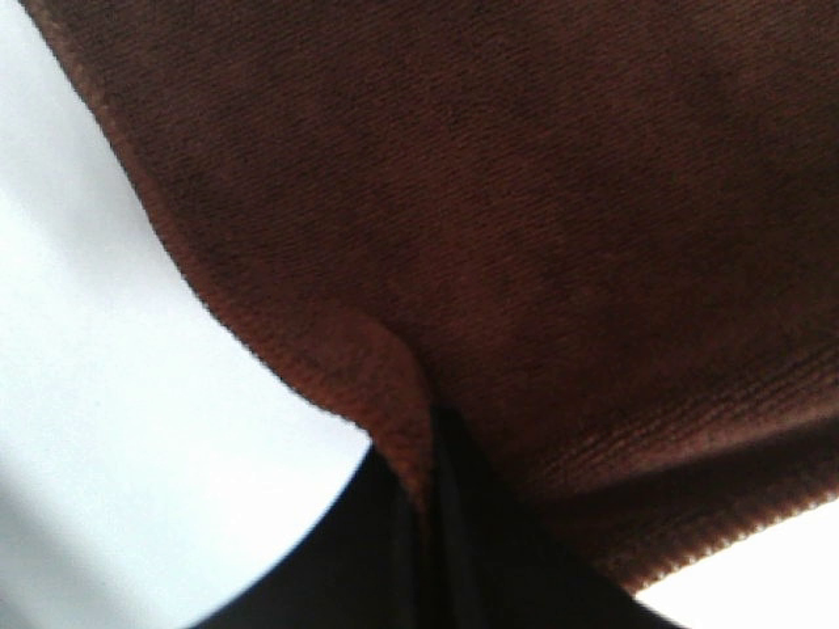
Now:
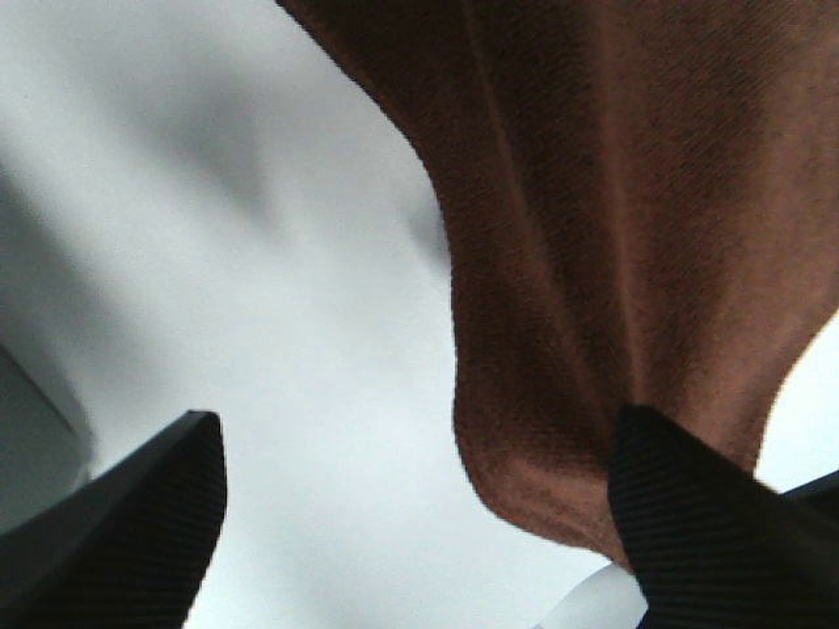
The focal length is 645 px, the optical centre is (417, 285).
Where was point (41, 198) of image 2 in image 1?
[57, 519]
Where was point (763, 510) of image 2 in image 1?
on the gripper
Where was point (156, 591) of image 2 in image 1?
on the gripper
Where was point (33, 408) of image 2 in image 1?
out of view
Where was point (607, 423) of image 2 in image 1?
moved
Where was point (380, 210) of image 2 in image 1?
hidden
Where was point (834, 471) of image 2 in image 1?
out of view
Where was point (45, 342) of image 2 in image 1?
out of view
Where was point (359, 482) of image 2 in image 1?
out of view
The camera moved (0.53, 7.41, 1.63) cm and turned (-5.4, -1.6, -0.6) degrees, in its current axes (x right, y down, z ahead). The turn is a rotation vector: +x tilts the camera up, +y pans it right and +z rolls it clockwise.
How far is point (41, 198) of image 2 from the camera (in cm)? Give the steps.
In image 1: (57, 519)
Lens distortion: small
Corrected for the turn = (57, 519) rotated by (5.4, 1.6, 0.6) degrees = (88, 446)
Shift in y = 446 − 198 = 248 px
Pixels from centre = 446 − 285 = 161 px
Depth = (focal length × move down − pixels from centre × move ahead) / shift = (645 × 7.41 − 161 × 1.63) / 248 = (4779.45 − 262.43) / 248 = 4517.02 / 248 = 18.2 cm
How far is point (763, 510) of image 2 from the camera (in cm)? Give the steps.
In image 1: it moves with the camera, so can't triangulate
Depth ≈ 8.3 cm
